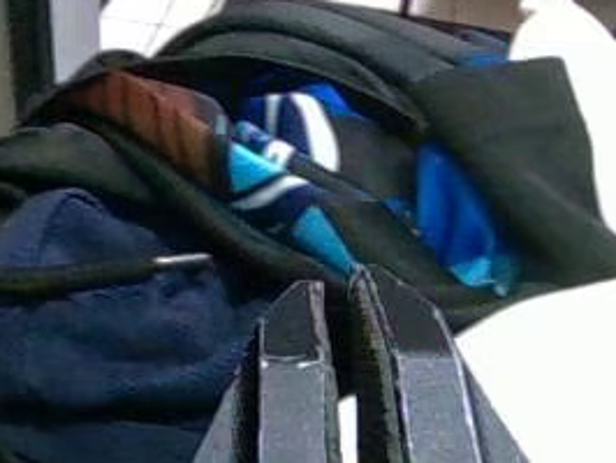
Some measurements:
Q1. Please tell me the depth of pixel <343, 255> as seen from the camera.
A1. 8 inches.

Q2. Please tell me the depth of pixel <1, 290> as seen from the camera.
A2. 8 inches.

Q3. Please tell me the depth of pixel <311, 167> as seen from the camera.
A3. 9 inches.

